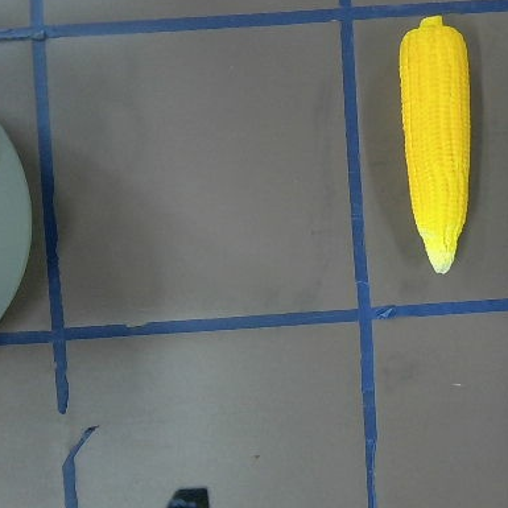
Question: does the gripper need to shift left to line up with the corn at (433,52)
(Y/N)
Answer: N.

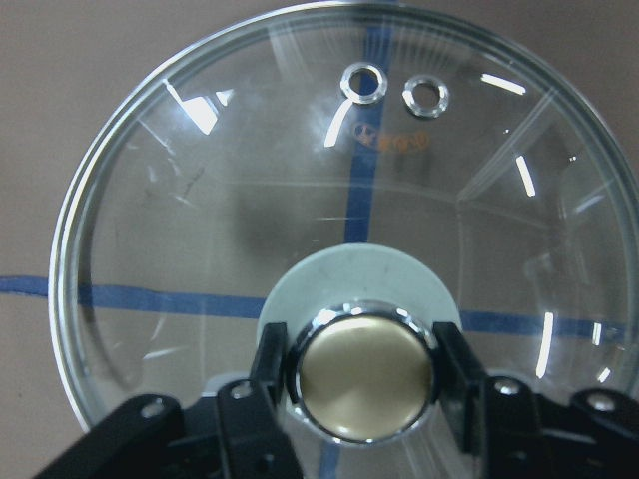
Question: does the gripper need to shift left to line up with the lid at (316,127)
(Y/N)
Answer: Y.

